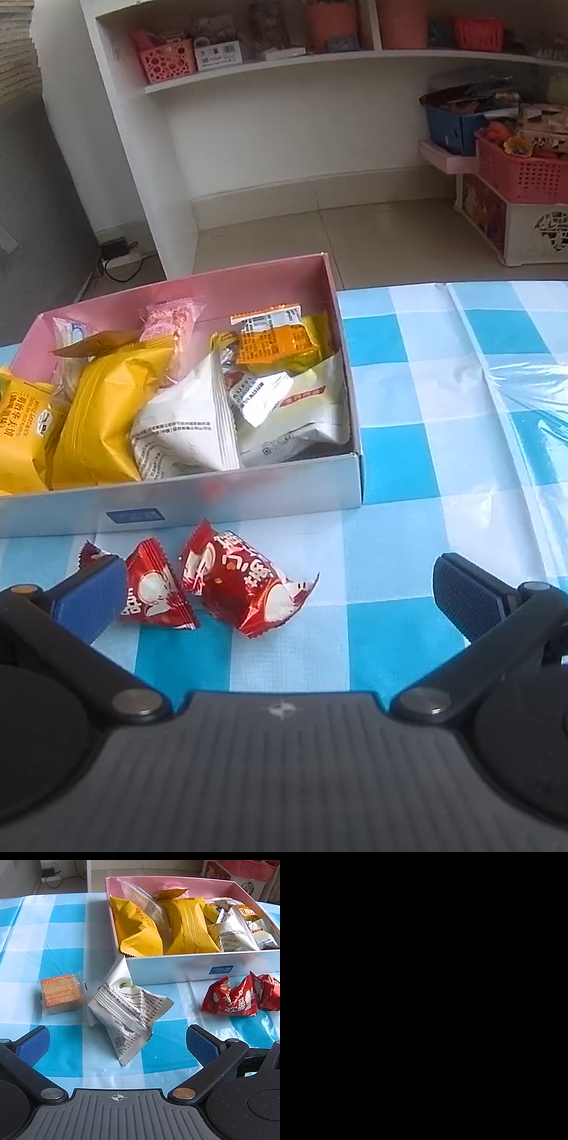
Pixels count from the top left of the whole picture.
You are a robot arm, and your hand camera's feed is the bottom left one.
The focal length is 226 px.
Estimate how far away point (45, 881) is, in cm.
106.0
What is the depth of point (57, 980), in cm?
23.4
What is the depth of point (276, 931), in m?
0.28
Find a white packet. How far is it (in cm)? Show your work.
Pixel: (127, 1009)
Edges: (98, 988), (151, 1036)
Size in pixels = sqrt((151 - 98)**2 + (1036 - 988)**2) = 72 px
True size ~ 6.6 cm
Depth = focal length * true size / size in pixels = 226 * 6.6 / 72 = 20.7 cm
